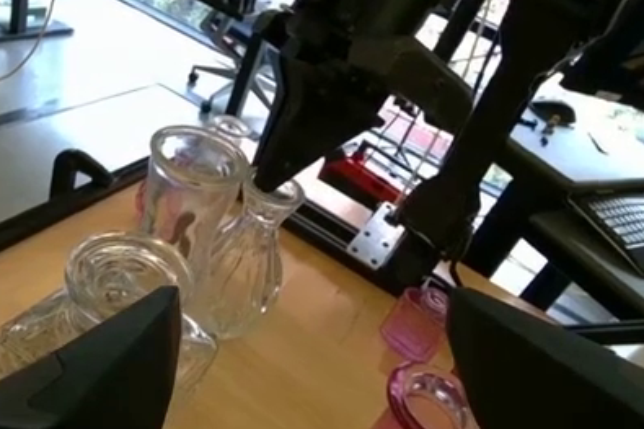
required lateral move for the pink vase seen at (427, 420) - Right
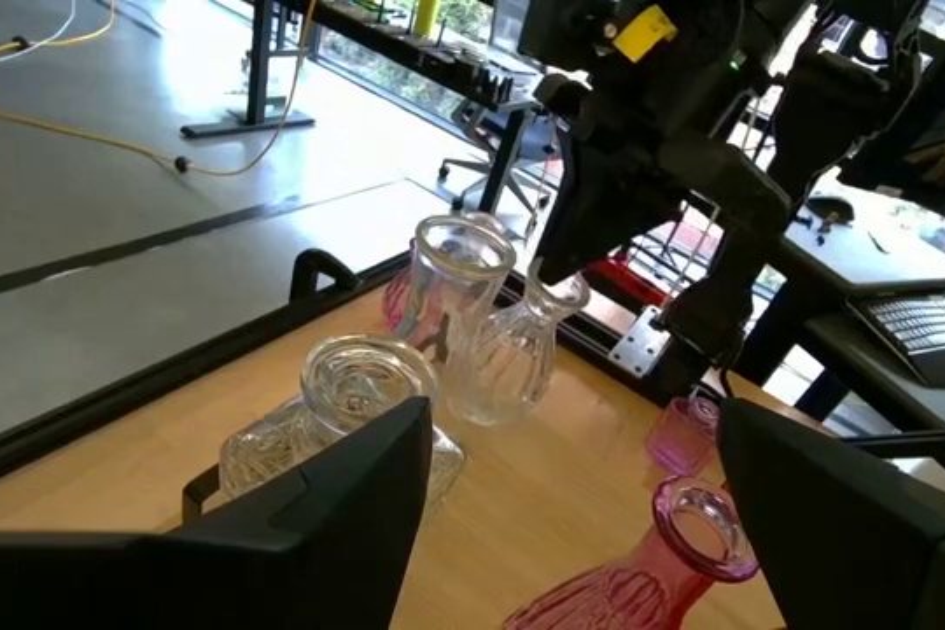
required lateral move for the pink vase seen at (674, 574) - Right
